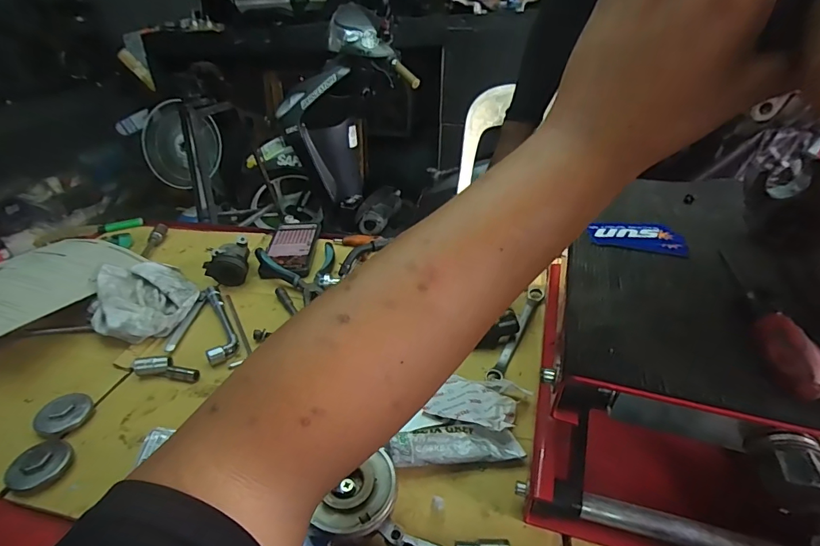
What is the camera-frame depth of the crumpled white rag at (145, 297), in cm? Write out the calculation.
Opposite edges: (93, 302), (196, 302)
Actual size across the line of sight: about 14.4 cm
Size in the image = 196 - 93 = 103 px
Focal length: about 440 px
Depth = focal length * actual size / size in the image = 440 * 14.4 / 103 = 61.5 cm
